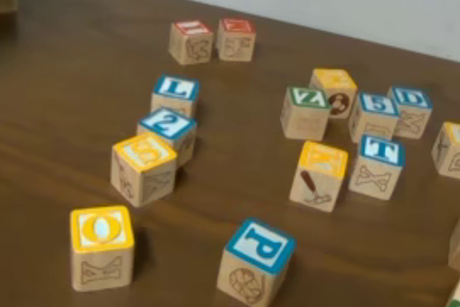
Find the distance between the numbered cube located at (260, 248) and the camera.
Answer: 11 in.
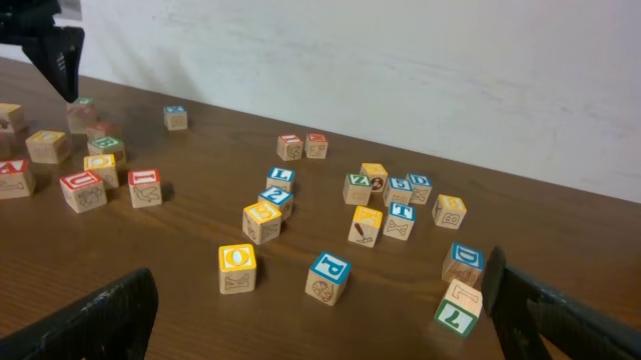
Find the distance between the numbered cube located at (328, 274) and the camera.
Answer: 11 in.
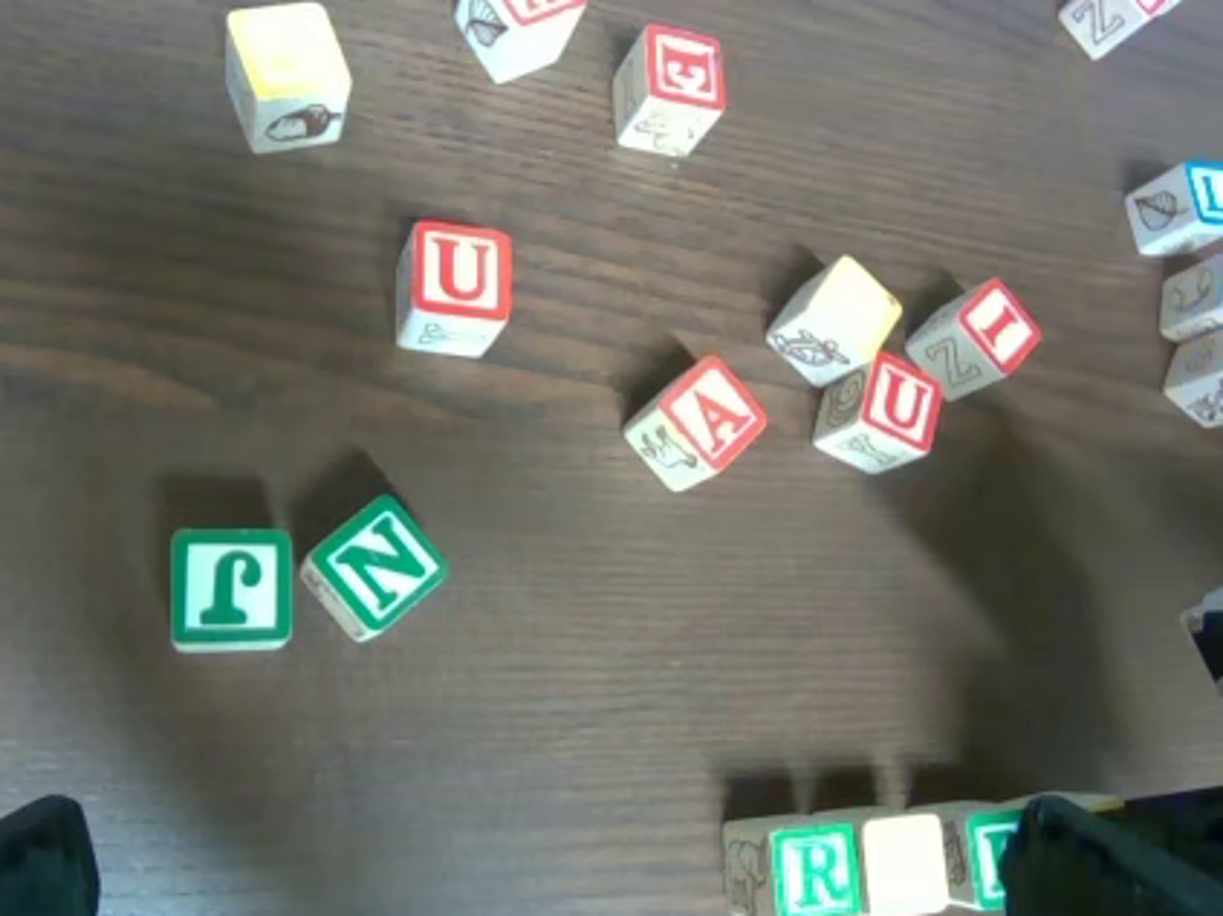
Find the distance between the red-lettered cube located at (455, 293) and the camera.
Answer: 11 in.
